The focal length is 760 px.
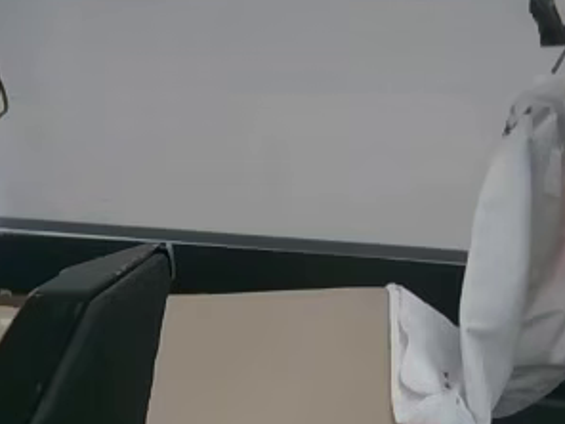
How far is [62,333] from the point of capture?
0.075 metres

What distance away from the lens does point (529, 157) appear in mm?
558

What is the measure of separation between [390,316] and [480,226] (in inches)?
5.37

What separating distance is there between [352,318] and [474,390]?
166mm

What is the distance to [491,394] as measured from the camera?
0.533 meters

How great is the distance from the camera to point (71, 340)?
7.4 centimetres

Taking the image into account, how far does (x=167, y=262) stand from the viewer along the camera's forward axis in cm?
10.7

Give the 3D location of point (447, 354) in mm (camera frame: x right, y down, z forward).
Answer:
(132, 115, 596)

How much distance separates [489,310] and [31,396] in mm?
513

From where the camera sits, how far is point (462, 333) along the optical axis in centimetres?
55.1

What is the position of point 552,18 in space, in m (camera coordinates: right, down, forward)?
(0.170, -0.123, 0.466)

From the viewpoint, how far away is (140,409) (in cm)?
9.4

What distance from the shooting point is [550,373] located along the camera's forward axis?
2.001ft

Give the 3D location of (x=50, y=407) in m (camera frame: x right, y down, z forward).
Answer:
(-0.021, 0.017, 0.068)

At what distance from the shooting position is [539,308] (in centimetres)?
60.0
